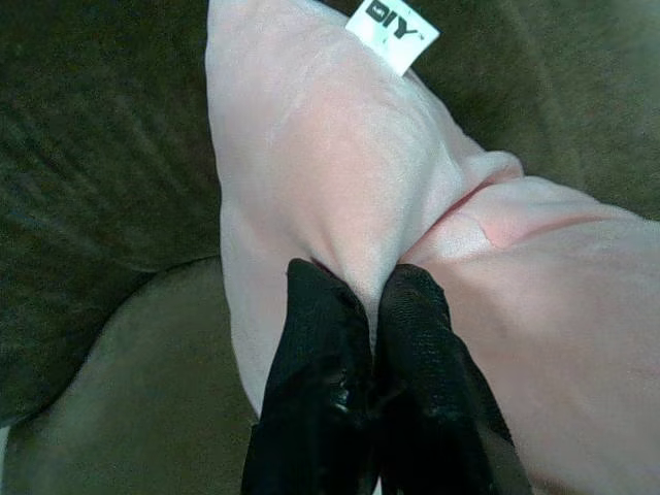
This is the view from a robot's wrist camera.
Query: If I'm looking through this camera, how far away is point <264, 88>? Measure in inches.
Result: 5.1
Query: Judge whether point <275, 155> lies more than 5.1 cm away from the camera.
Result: yes
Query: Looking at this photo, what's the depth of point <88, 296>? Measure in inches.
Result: 21.4
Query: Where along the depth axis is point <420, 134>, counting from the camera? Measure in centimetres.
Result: 9.9
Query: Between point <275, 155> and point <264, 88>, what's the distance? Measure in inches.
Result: 1.2
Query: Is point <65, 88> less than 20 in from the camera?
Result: yes
